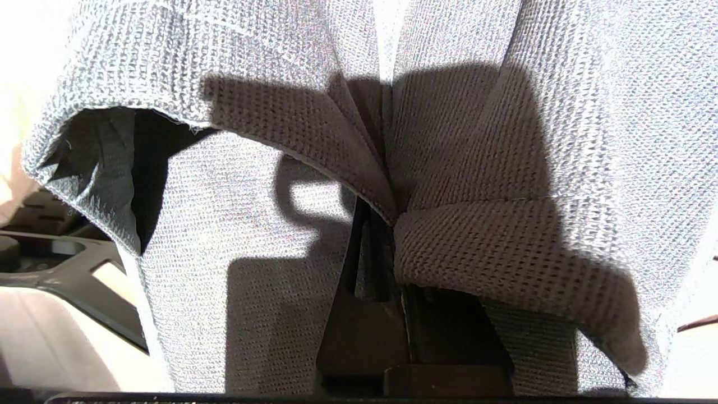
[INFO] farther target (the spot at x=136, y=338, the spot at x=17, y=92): the spot at x=17, y=92
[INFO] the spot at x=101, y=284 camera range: 28.7 cm
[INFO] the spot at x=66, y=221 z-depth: 37.5 cm
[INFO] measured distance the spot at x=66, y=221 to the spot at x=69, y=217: 0.5 cm
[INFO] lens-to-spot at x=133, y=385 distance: 28.2 cm
